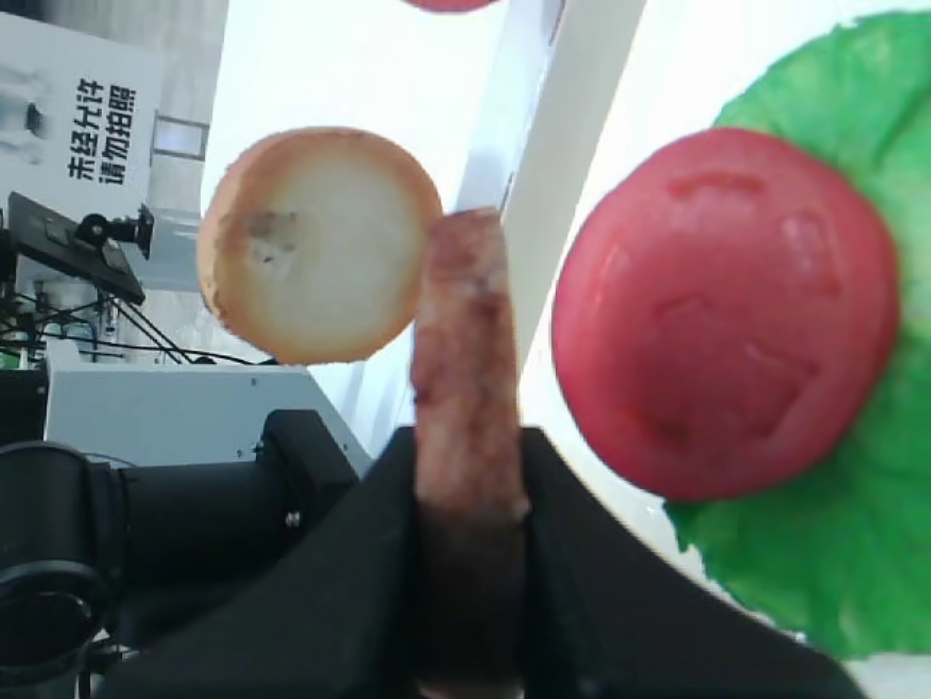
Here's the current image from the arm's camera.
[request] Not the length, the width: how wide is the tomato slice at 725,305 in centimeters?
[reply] 8 centimeters.
